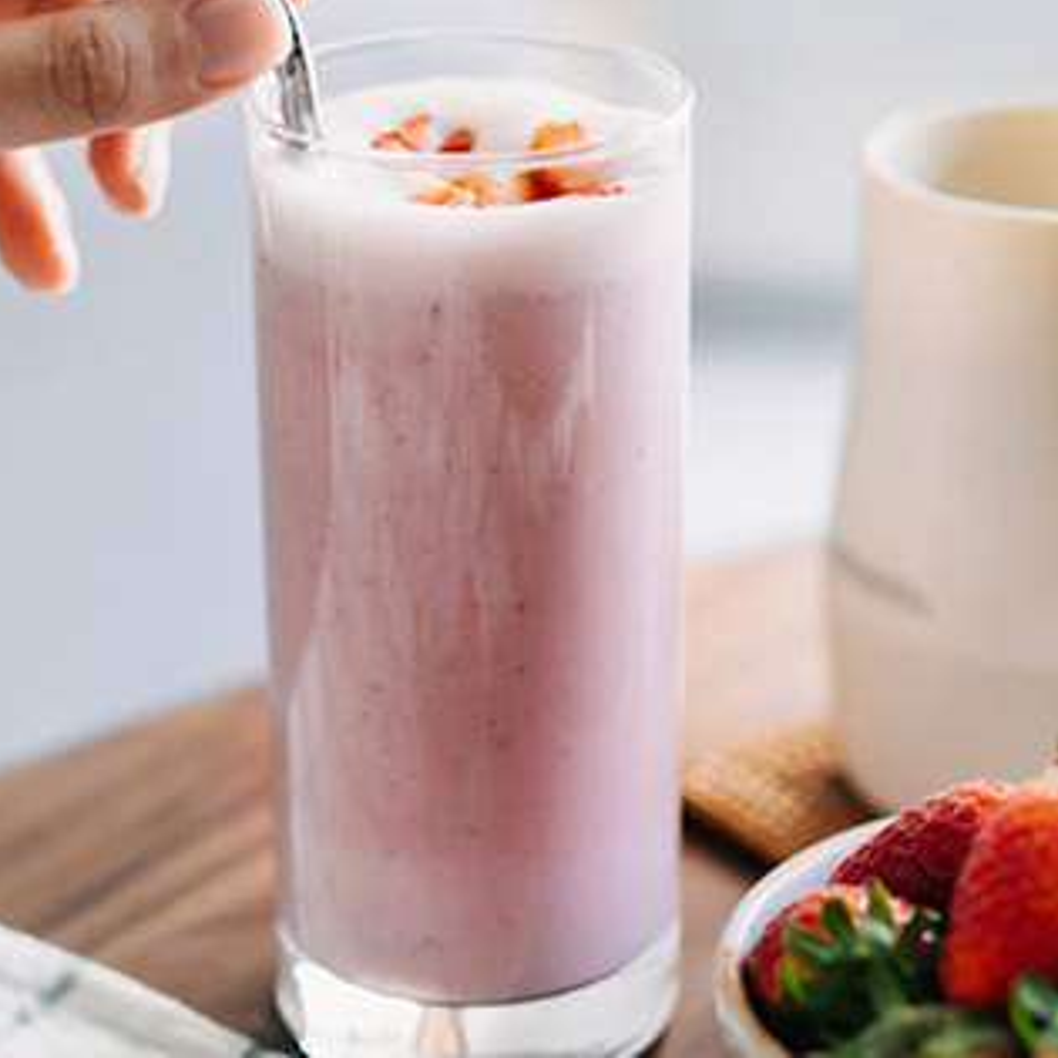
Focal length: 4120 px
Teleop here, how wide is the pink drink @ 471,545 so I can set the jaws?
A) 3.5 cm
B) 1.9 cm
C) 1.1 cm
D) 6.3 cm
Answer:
D
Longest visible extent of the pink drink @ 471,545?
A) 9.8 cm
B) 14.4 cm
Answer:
B
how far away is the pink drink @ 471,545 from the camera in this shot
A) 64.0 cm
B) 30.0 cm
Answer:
A
